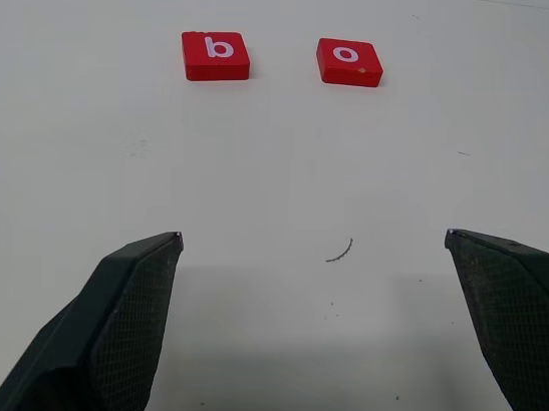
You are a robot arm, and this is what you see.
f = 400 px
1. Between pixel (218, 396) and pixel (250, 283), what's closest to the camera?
pixel (218, 396)
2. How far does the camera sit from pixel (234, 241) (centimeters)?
13.9 cm
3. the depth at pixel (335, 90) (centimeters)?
21.3 cm
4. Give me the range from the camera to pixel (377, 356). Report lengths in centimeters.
12.0 cm
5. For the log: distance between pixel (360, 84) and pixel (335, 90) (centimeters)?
1.6 cm
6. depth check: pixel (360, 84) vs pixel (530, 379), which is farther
pixel (360, 84)
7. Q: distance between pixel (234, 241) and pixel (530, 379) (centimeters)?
9.3 cm
